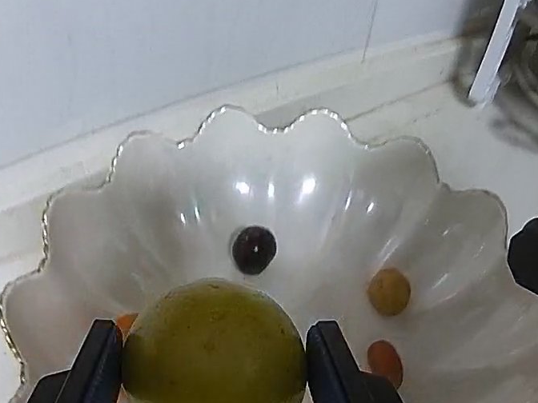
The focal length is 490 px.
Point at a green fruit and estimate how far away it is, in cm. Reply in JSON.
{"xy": [212, 368], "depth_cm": 10.1}
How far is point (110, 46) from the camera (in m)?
0.27
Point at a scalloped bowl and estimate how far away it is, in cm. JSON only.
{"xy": [484, 304], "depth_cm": 25.3}
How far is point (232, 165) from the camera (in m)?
0.31
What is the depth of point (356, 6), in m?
0.35
